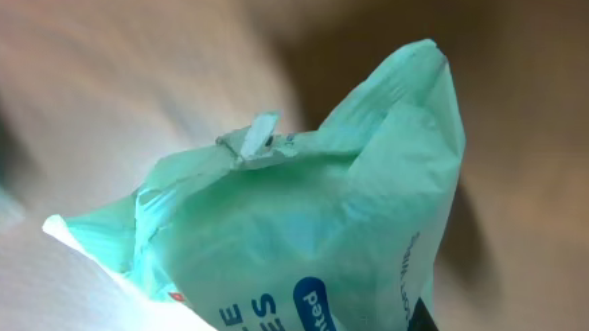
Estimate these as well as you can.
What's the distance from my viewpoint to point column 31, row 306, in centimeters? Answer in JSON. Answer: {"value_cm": 16.1}
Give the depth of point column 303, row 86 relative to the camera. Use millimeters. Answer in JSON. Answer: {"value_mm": 137}
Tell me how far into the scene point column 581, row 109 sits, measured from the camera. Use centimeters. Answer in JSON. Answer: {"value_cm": 13.2}
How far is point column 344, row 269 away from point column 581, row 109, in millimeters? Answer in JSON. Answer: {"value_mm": 113}
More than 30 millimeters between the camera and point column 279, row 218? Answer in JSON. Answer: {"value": true}
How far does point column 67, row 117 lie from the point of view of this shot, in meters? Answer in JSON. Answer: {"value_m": 0.144}
